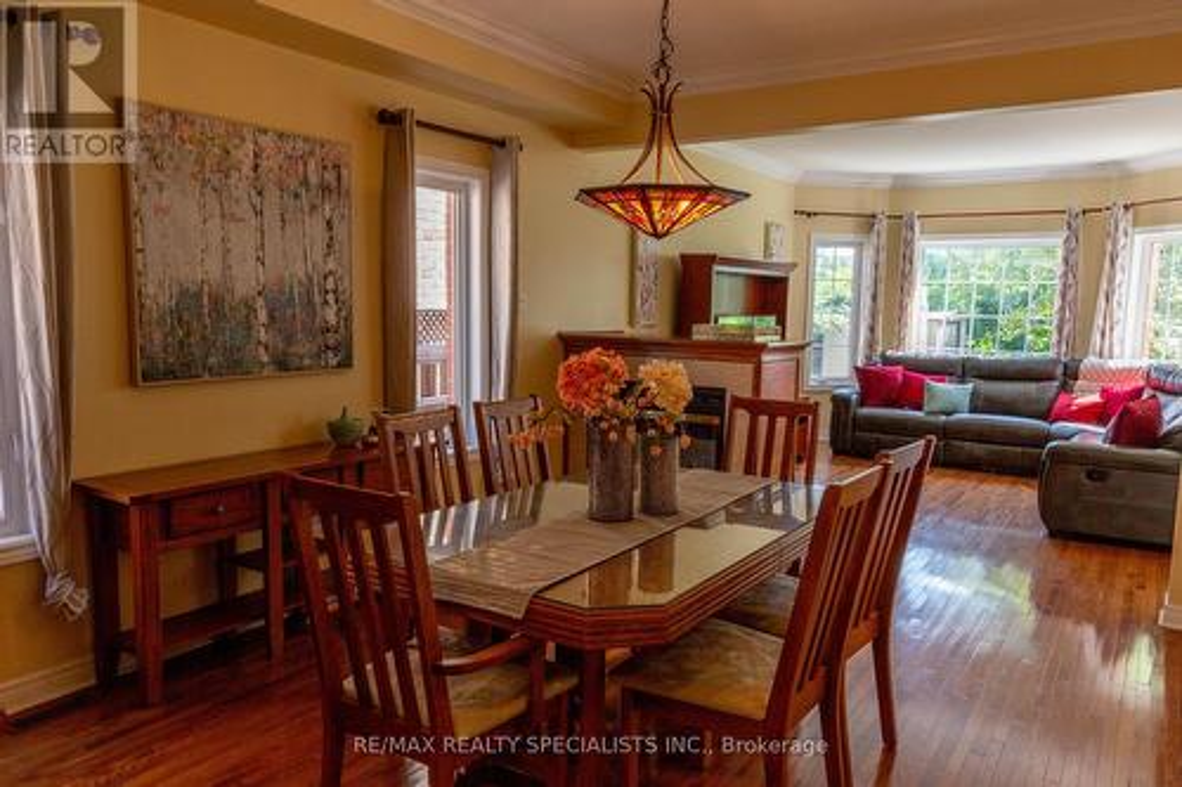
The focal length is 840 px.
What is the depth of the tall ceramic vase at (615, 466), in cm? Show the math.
Endpoints: (611, 423), (611, 522)
True size ≈ 29.0 cm
Apparent size = 522 - 423 = 99 px
Distance = focal length * true size / apparent size = 840 * 29.0 / 99 = 246.1 cm
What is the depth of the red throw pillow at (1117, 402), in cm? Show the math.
Endpoints: (1103, 420), (1144, 388)
True size ≈ 39.8 cm
Apparent size = sqrt((1144 - 1103)^2 + (420 - 388)^2) = 52 px
Distance = focal length * true size / apparent size = 840 * 39.8 / 52 = 642.9 cm
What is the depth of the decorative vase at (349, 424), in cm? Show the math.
Endpoints: (334, 445), (363, 419)
True size ≈ 16.1 cm
Apparent size = sqrt((363 - 334)^2 + (445 - 419)^2) = 39 px
Distance = focal length * true size / apparent size = 840 * 16.1 / 39 = 346.8 cm
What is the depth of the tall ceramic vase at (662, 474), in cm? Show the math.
Endpoints: (660, 433), (660, 516)
True size ≈ 25.5 cm
Apparent size = 516 - 433 = 83 px
Distance = focal length * true size / apparent size = 840 * 25.5 / 83 = 258.1 cm
